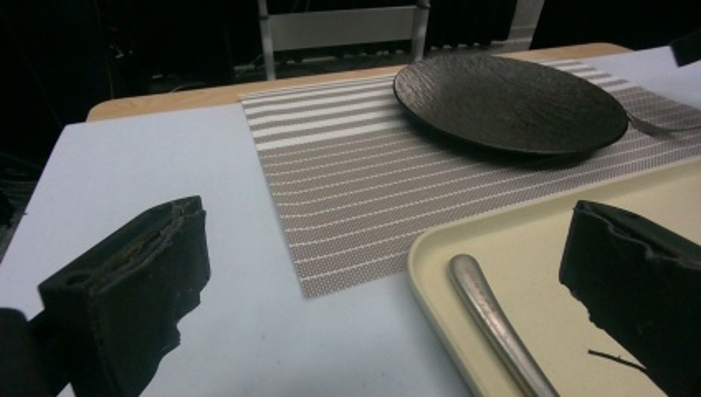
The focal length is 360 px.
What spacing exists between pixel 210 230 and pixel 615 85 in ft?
1.563

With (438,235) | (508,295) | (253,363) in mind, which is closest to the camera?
(253,363)

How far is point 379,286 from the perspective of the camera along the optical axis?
0.195 m

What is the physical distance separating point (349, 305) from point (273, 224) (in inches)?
2.98

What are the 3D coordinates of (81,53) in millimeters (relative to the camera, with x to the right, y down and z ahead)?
(-814, -440, 1078)

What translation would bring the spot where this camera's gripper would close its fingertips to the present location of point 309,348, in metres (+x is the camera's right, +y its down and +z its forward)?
(-0.029, 0.064, 0.055)

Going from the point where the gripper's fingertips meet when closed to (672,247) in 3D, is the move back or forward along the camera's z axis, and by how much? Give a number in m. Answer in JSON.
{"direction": "back", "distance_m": 0.045}

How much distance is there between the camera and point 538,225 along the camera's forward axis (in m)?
0.230

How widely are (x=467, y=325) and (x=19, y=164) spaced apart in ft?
4.513

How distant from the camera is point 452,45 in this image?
2394 mm

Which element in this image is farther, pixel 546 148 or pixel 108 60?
pixel 108 60

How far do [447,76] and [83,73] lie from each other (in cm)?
119.8

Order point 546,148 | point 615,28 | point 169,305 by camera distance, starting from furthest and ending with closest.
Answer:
point 615,28 > point 546,148 > point 169,305

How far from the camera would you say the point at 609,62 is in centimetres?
48.9

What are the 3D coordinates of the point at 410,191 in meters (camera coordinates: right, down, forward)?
(0.044, -0.005, 0.258)

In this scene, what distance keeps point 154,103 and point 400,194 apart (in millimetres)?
313

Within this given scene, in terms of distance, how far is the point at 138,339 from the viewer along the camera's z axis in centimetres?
6.2

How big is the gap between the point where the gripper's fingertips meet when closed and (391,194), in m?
0.144

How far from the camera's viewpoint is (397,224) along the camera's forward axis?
0.760 ft

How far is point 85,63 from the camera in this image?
3.587ft

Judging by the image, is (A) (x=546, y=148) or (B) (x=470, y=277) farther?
(A) (x=546, y=148)

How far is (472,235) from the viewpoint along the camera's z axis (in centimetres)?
21.9

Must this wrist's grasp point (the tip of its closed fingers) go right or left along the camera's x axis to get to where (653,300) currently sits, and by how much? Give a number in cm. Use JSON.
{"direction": "right", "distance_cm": 4.7}

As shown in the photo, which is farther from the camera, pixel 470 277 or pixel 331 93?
pixel 331 93

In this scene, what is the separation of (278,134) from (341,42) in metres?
1.535

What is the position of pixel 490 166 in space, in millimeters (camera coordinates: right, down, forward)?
(112, -26, 285)

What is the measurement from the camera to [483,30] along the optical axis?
7.901 ft
